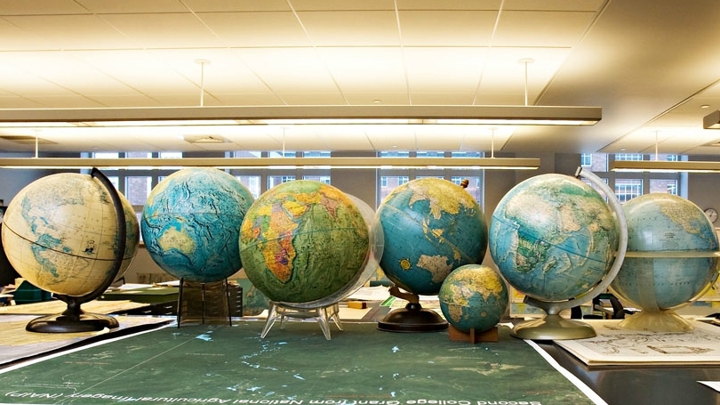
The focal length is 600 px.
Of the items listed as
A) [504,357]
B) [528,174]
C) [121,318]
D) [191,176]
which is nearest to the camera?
[504,357]

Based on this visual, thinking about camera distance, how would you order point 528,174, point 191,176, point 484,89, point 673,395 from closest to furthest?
point 673,395
point 191,176
point 484,89
point 528,174

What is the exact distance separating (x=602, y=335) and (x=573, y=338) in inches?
6.6

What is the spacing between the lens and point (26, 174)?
1481 centimetres

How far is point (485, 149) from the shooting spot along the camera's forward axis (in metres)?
11.8

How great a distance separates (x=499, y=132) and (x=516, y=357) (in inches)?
315

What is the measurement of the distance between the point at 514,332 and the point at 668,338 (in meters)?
0.50

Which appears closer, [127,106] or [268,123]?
[268,123]

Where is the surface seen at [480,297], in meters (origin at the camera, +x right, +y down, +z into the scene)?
(0.38, 0.30, 1.88)

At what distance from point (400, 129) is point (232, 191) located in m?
7.54

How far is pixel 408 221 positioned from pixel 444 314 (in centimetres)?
38

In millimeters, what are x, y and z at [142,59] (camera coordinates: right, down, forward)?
(-2261, -1489, 6242)

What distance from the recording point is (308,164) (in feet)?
26.6

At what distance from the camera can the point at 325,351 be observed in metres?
1.80

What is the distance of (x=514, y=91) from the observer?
287 inches

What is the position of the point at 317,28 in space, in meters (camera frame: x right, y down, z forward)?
(-0.37, -1.53, 5.29)

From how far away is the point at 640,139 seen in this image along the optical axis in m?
10.4

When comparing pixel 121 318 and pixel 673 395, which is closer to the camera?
pixel 673 395

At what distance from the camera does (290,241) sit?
1.86 meters

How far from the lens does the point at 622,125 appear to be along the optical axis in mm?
9133

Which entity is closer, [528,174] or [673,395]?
[673,395]

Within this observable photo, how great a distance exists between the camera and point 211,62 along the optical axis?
6328 millimetres

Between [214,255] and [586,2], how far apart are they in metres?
3.74
